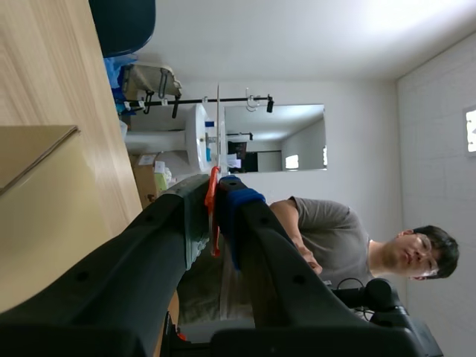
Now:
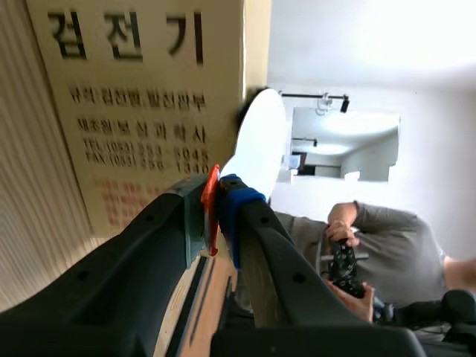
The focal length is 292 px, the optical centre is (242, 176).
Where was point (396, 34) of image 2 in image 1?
[308, 33]
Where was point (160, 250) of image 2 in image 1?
on the gripper
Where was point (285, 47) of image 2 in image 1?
[205, 51]
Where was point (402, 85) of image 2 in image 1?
[322, 76]
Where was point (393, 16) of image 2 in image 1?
[302, 18]
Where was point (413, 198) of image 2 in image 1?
[344, 181]
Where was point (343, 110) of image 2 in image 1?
[269, 111]
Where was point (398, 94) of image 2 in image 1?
[319, 85]
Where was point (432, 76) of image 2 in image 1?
[346, 68]
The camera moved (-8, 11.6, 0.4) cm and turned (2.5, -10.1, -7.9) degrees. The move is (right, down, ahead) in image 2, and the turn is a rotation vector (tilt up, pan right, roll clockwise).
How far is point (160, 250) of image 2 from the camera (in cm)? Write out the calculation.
In image 1: it moves with the camera, so can't triangulate
Depth ~ 8.2 cm
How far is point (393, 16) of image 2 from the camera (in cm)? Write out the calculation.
In image 1: (302, 18)
Lens distortion: small
Corrected for the turn = (302, 18) rotated by (-2.5, 10.1, 7.9) degrees = (378, 39)
Shift in y = 39 - 16 = 23 px
Pixels from centre = 39 - 176 = -137 px
Depth = (focal length * move down - pixels from centre * move ahead) / shift = (292 * 11.6 - (-137) * 0.4) / 23 = (3387.2 - (-54.8)) / 23 = 3442 / 23 = 149.7 cm
